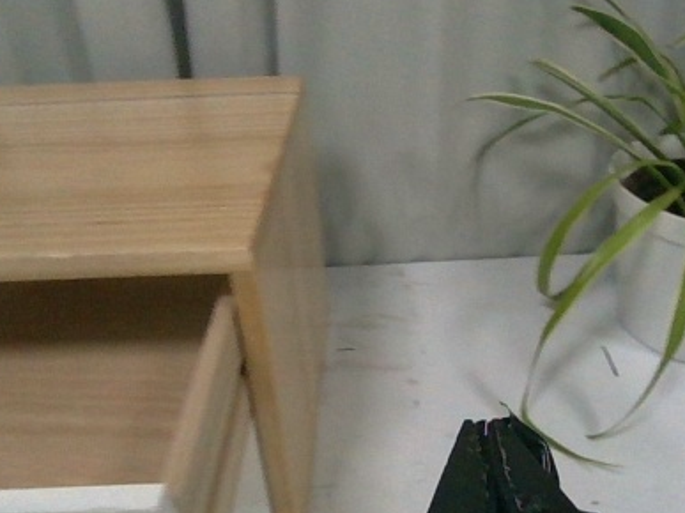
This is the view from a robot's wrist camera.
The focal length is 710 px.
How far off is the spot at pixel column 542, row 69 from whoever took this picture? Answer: The spot at pixel column 542, row 69 appears at a camera distance of 57.2 centimetres.
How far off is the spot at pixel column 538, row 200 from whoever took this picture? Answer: The spot at pixel column 538, row 200 appears at a camera distance of 65.4 centimetres.
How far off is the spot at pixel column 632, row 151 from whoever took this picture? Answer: The spot at pixel column 632, row 151 appears at a camera distance of 52.5 centimetres.
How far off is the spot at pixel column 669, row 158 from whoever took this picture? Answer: The spot at pixel column 669, row 158 appears at a camera distance of 54.7 centimetres.
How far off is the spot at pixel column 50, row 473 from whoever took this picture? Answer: The spot at pixel column 50, row 473 appears at a camera distance of 30.8 centimetres.
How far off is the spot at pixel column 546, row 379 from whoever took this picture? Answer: The spot at pixel column 546, row 379 appears at a camera distance of 53.8 centimetres.
